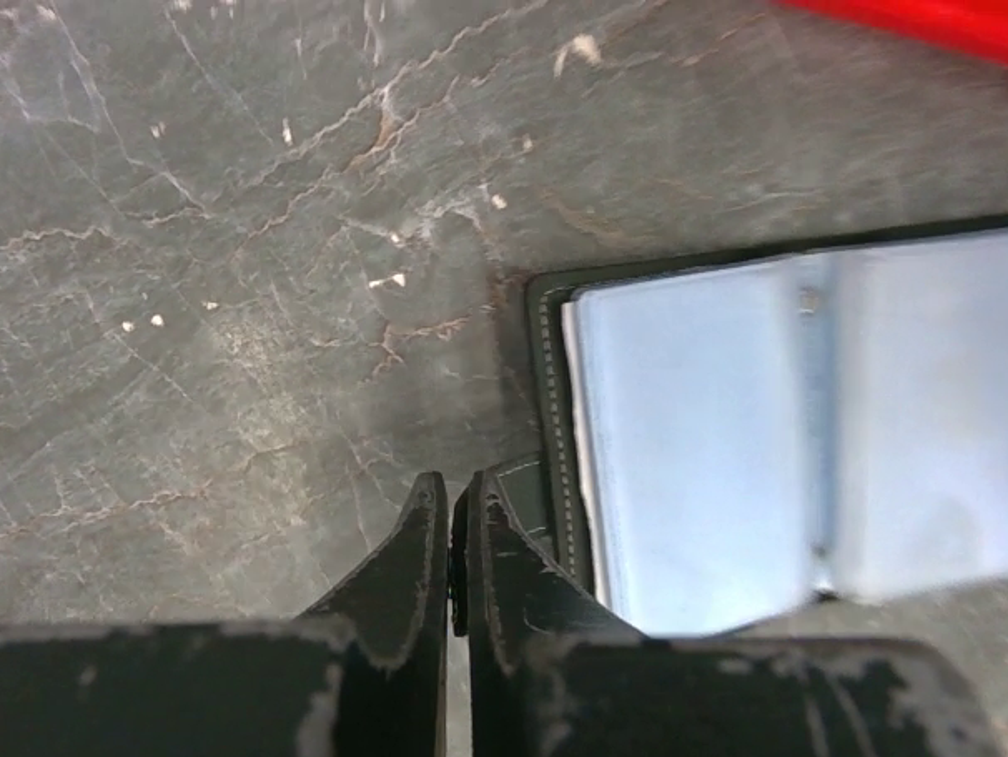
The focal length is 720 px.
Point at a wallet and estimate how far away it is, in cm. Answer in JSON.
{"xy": [804, 391], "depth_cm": 18.6}
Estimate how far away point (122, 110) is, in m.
0.17
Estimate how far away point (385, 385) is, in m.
0.19
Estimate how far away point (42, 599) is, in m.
0.19
